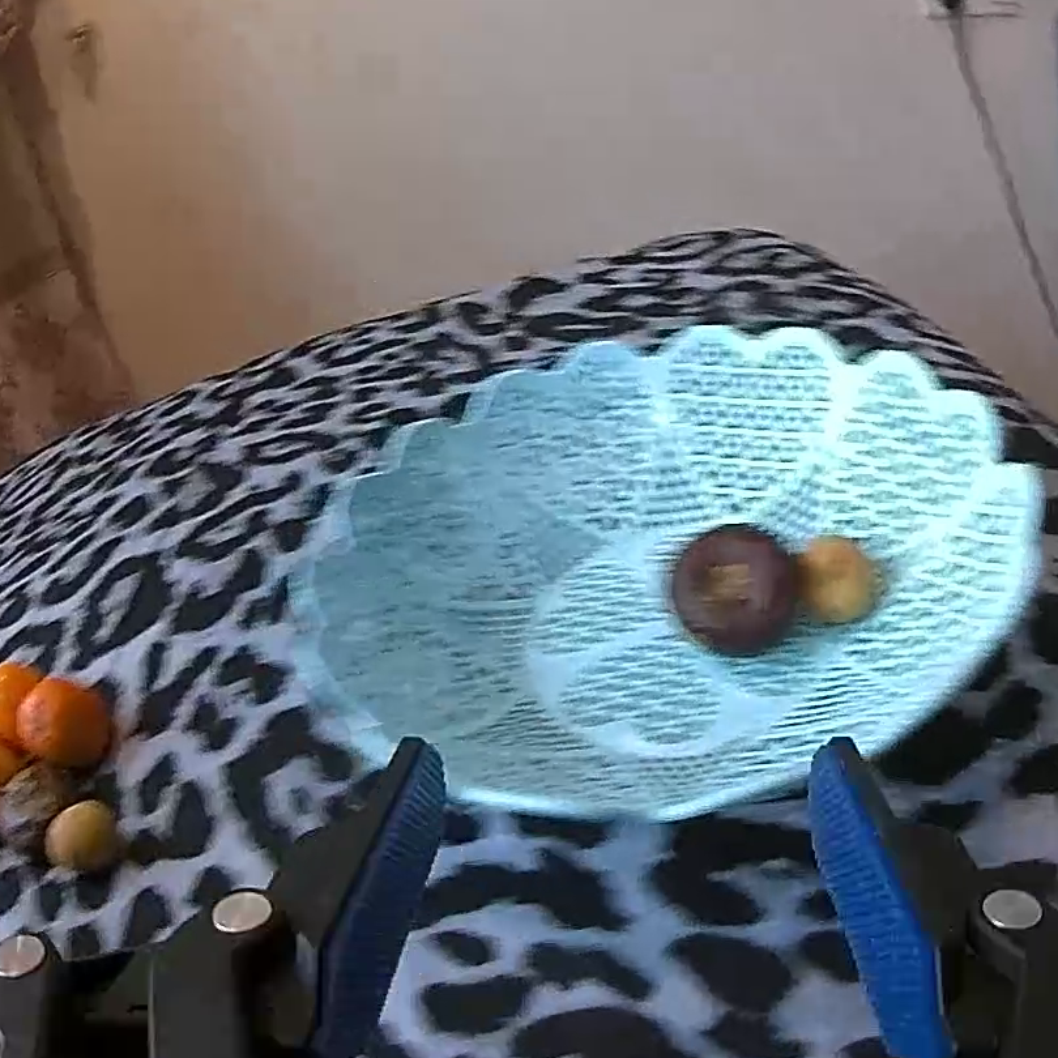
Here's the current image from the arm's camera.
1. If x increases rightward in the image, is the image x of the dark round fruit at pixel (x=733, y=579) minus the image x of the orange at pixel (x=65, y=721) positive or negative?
positive
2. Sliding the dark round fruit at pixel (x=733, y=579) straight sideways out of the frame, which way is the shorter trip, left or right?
right
